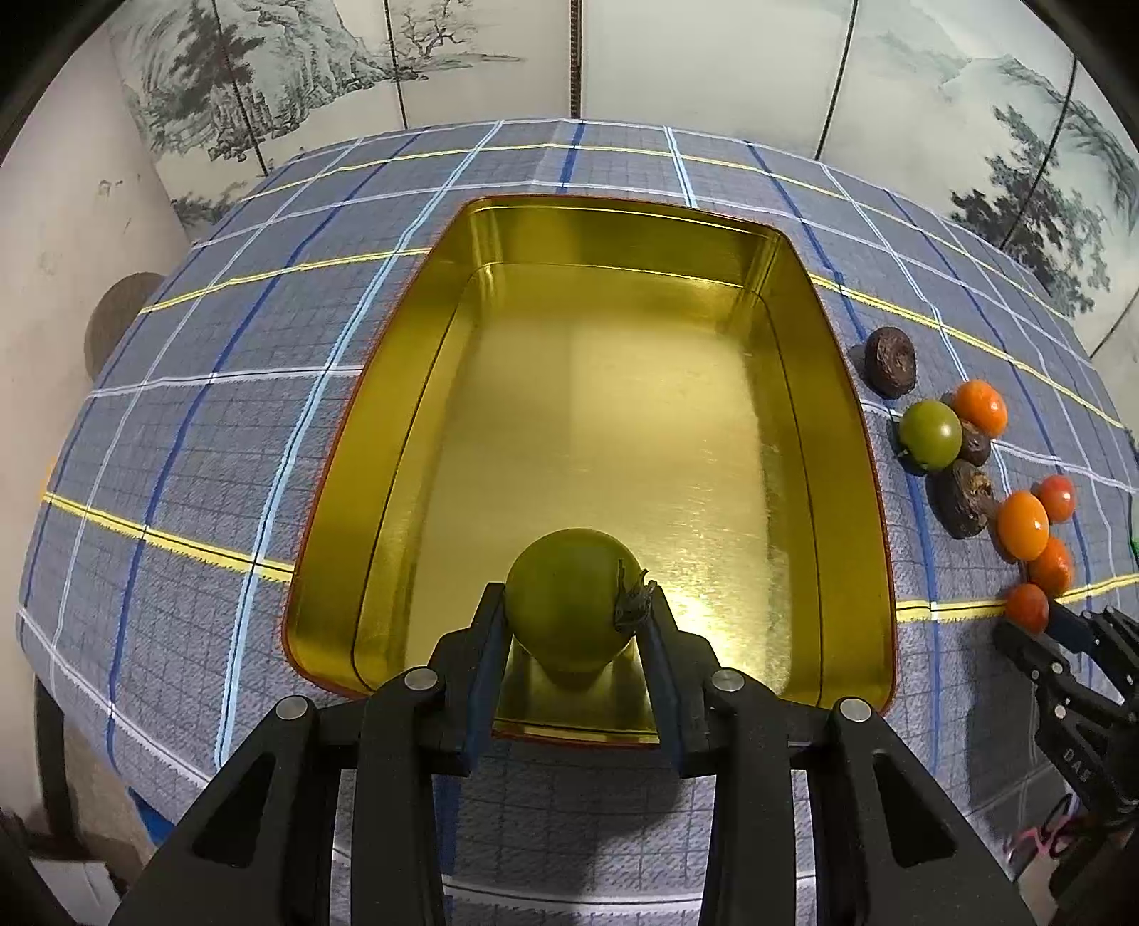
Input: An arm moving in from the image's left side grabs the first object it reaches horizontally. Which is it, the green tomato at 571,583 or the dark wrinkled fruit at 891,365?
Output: The green tomato.
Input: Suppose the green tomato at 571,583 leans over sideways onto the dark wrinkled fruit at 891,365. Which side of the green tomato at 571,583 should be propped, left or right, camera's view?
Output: Right.
